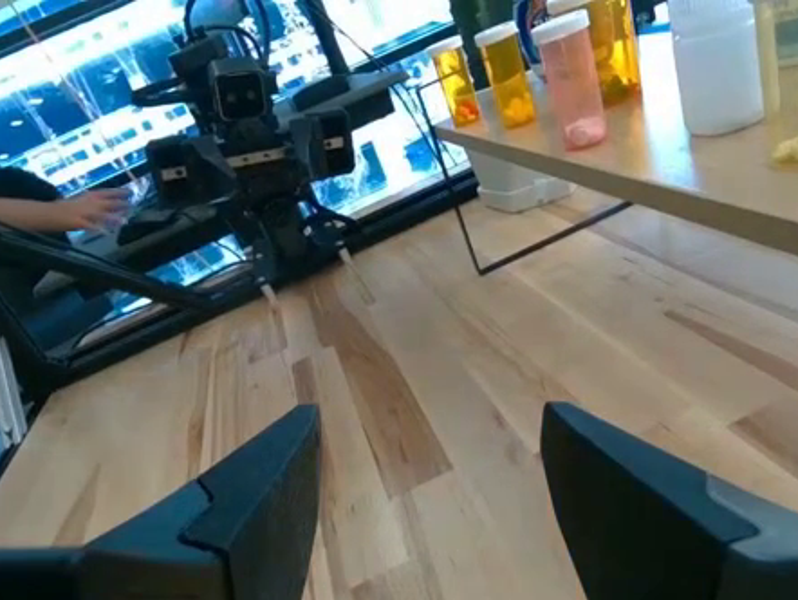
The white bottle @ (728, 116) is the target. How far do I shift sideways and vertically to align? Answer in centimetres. 13.1 to the right; 5.2 up
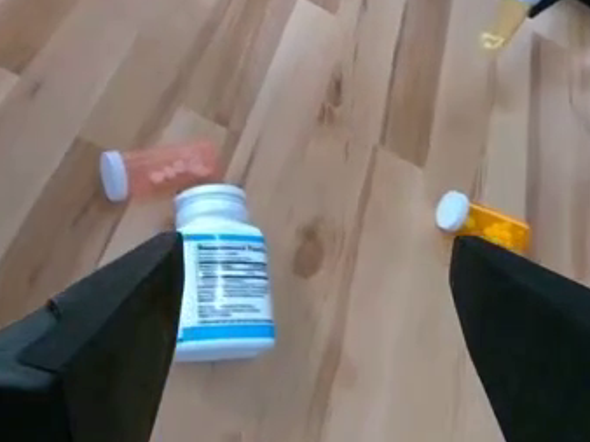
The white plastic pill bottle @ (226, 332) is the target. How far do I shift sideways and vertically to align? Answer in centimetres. 3.4 to the left; 10.8 down
